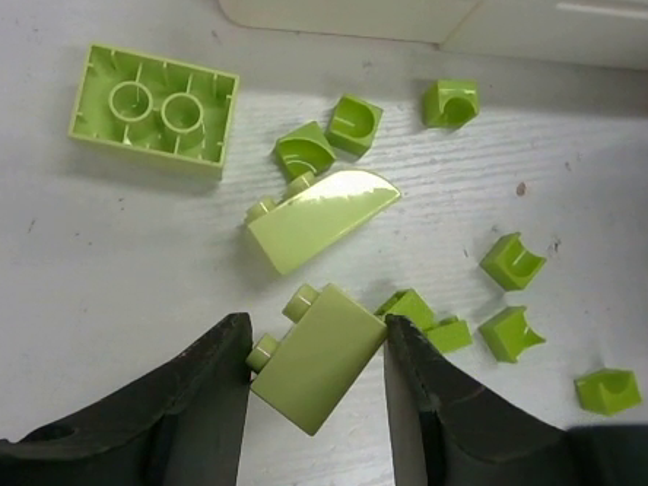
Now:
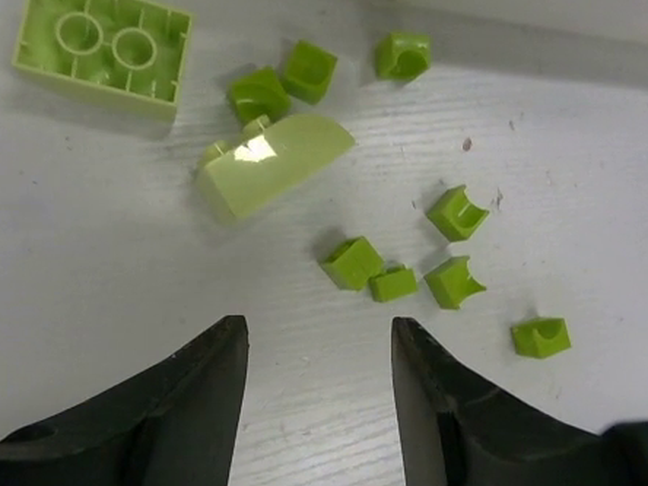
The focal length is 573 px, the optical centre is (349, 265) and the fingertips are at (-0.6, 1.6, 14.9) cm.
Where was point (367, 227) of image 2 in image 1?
[417, 278]
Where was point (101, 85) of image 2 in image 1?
[150, 149]
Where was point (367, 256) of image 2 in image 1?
[417, 308]
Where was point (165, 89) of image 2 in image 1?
[211, 150]
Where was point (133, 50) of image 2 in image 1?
[181, 114]
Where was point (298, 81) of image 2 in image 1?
[343, 134]
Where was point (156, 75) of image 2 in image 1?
[204, 136]
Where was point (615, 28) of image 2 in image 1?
out of view
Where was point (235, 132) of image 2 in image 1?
[281, 187]
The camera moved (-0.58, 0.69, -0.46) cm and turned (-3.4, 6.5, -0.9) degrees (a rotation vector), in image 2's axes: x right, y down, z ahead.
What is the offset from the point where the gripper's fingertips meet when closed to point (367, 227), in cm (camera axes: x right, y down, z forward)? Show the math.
Same point in image 1: (417, 278)
Lens distortion: small
With the camera's turn undone = (417, 278) rotated by (3.4, -6.5, 0.9) degrees = (352, 245)
Disparity in y = 245 − 227 = 18 px
Pixels from centre = 245 − 265 = -20 px
Depth = (focal length × move down − pixels from centre × move ahead) ÷ disparity = (573 × 0.69 − (-20) × (-0.46)) ÷ 18 = (395.37 − 9.2) ÷ 18 = 386.17 ÷ 18 = 21.5 cm
Right of the camera = (x − centre x) × depth ÷ focal length = (367 − 349) × 21.5 ÷ 573 = 0.7 cm
Down from the camera = (y − centre y) × depth ÷ focal length = (227 − 265) × 21.5 ÷ 573 = -1.4 cm
From the fingertips = (right, down, depth) − fingertips = (0.7, -1.4, 21.5) − (-0.6, 1.6, 14.9) = (1.3, -3.0, 6.6) cm
Between the fingers? no
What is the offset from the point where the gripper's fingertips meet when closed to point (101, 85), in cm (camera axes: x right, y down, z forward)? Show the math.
Same point in image 1: (150, 149)
Lens distortion: small
With the camera's turn undone = (150, 149) rotated by (3.4, -6.5, 0.9) degrees = (73, 103)
Disparity in x = 73 − 101 = -28 px
Pixels from centre = 73 − 349 = -276 px
Depth = (focal length × move right − pixels from centre × move ahead) ÷ disparity = (573 × (-0.58) − (-276) × (-0.46)) ÷ (-28) = (-332.34 − 126.96) ÷ (-28) = -459.3 ÷ (-28) = 16.4 cm
Right of the camera = (x − centre x) × depth ÷ focal length = (101 − 349) × 16.4 ÷ 573 = -7.1 cm
Down from the camera = (y − centre y) × depth ÷ focal length = (85 − 265) × 16.4 ÷ 573 = -5.2 cm
From the fingertips = (right, down, depth) − fingertips = (-7.1, -5.2, 16.4) − (-0.6, 1.6, 14.9) = (-6.5, -6.8, 1.5) cm
Between the fingers? no
